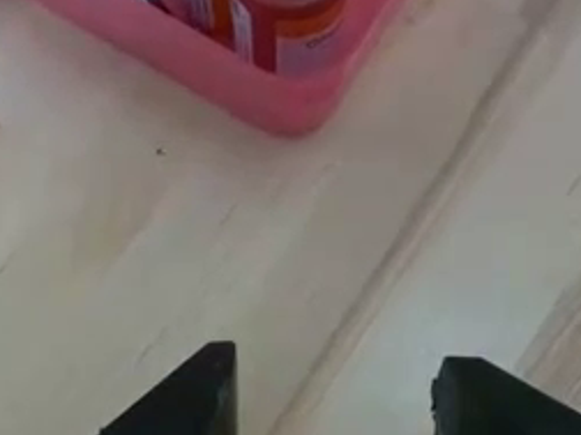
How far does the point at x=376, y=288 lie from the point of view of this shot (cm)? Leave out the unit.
25.3
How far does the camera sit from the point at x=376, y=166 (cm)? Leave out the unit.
26.4
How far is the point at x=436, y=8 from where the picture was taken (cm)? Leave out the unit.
28.1
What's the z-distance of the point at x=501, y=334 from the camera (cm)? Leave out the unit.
25.0
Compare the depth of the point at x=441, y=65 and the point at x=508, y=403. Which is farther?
point at x=441, y=65
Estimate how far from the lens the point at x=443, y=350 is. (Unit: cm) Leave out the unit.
24.8
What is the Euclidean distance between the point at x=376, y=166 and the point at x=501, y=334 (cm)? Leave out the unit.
7.1
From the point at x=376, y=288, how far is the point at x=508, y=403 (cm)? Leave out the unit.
16.8
